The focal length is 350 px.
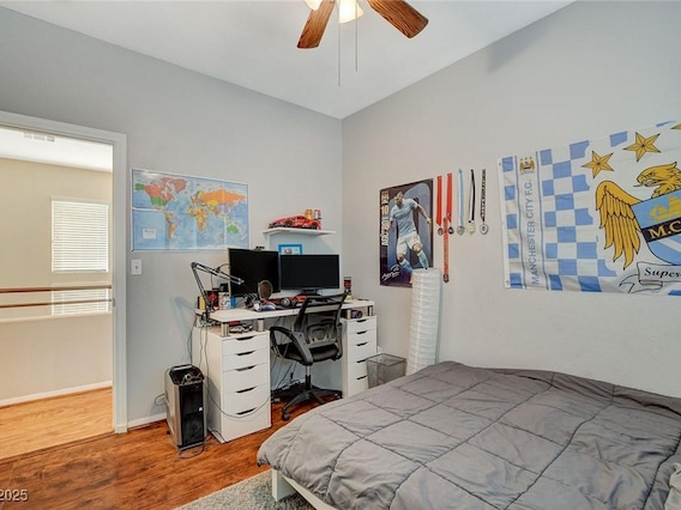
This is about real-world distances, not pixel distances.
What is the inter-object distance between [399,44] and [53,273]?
15.2 ft

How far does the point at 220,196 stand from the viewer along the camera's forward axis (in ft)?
9.85

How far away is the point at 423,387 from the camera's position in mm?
2046

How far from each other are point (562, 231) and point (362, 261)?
1848mm

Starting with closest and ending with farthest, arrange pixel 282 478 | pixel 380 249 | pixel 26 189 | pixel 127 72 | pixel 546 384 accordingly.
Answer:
pixel 282 478 → pixel 546 384 → pixel 127 72 → pixel 380 249 → pixel 26 189

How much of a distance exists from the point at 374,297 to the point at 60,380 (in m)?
3.11

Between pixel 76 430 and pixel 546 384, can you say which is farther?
pixel 76 430

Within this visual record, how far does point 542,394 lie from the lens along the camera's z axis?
74.8 inches

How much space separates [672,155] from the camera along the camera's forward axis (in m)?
1.78

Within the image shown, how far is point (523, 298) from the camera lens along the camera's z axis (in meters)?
2.34

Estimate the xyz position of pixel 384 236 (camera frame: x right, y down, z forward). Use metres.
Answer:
(0.42, -0.18, 3.33)

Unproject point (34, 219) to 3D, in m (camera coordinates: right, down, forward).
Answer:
(-3.62, -0.42, 4.17)

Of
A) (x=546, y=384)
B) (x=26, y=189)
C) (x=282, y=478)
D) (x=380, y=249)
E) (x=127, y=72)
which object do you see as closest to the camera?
(x=282, y=478)

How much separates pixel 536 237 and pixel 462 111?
45.2 inches

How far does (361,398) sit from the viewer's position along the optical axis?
1.87 m

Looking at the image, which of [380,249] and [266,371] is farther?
[380,249]

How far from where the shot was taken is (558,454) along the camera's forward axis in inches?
51.4

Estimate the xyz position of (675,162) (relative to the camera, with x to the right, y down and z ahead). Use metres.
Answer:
(1.71, -0.47, 1.76)

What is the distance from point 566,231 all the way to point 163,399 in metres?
3.08

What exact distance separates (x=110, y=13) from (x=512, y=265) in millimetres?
3095

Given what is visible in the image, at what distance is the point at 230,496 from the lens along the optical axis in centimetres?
180

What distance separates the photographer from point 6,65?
2202 millimetres

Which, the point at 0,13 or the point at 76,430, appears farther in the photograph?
the point at 76,430
